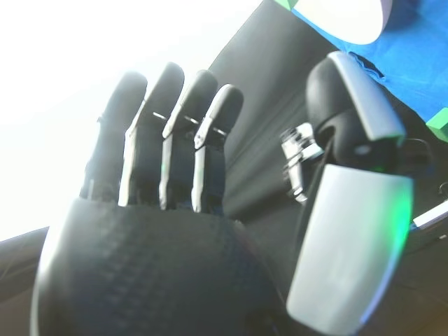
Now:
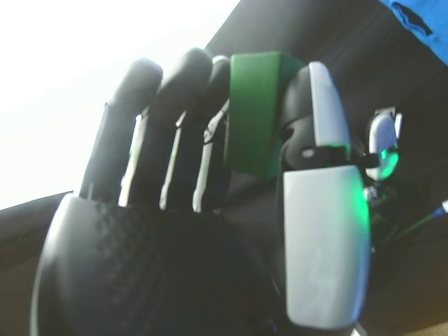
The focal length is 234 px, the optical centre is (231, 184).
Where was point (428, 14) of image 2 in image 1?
[377, 62]
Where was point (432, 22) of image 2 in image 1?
[382, 67]
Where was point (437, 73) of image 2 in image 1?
[400, 104]
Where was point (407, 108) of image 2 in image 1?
hidden
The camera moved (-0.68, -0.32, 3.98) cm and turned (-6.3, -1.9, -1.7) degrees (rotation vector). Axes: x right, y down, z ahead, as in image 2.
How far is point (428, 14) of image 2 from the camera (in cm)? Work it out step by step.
Match in image 1: (377, 62)
Lens distortion: too large to triangulate
Estimated depth: about 27.5 cm
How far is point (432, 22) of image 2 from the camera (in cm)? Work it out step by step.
Match in image 1: (382, 67)
Lens distortion: too large to triangulate
Estimated depth: about 28.4 cm
